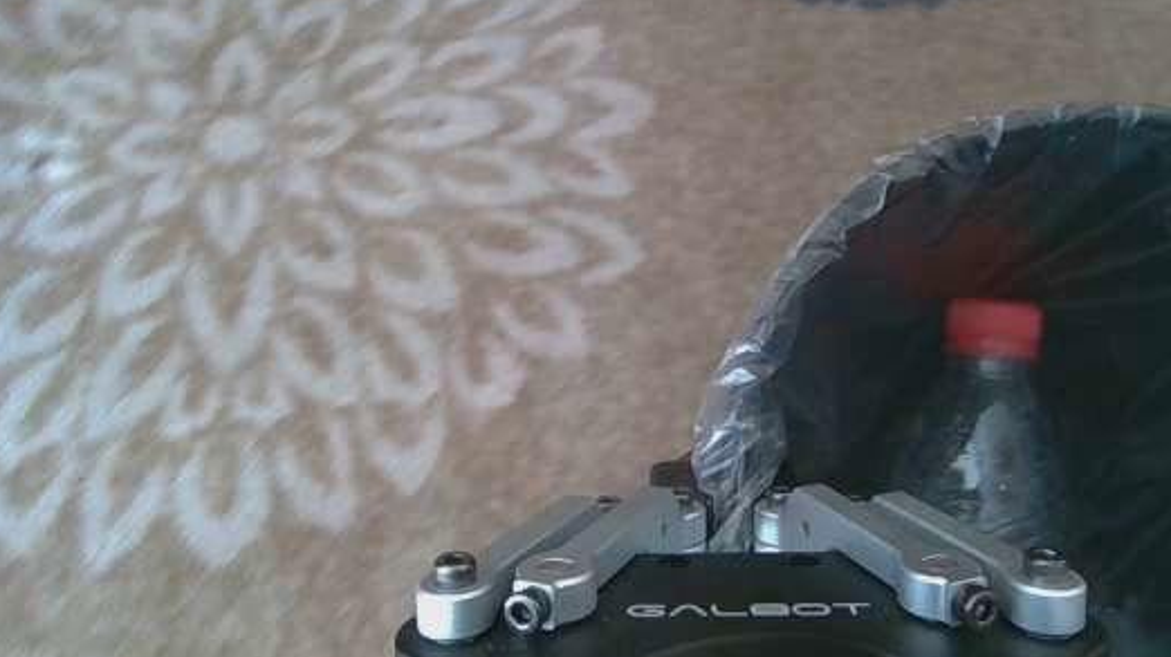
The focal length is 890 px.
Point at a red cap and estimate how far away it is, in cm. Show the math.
Location: (981, 328)
Opposite edges: (945, 326), (1041, 331)
Size in the image = √((1041 - 945)² + (331 - 326)²) = 96 px
Actual size ≈ 2.6 cm
Depth = focal length · actual size / size in the image = 890 · 2.6 / 96 = 24.1 cm
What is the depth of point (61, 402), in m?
0.41
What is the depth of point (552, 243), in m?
0.48
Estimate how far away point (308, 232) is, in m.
0.46
